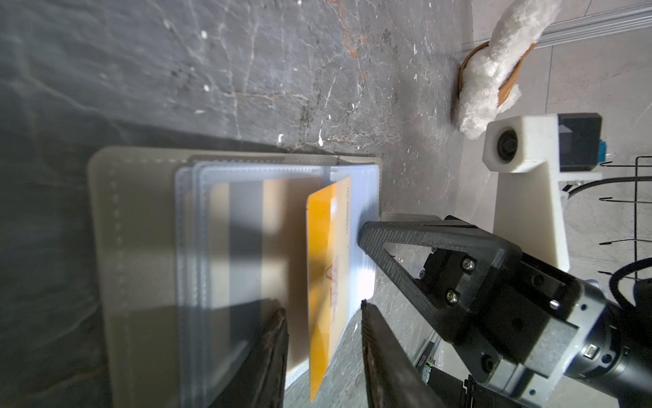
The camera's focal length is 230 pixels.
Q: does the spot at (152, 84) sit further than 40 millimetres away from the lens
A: Yep
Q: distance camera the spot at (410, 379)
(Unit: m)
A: 0.06 metres
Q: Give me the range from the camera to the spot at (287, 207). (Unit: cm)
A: 10 centimetres
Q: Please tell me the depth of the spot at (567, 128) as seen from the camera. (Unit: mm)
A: 128 millimetres
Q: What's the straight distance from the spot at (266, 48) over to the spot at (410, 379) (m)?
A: 0.12 metres
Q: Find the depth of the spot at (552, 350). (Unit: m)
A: 0.11 metres
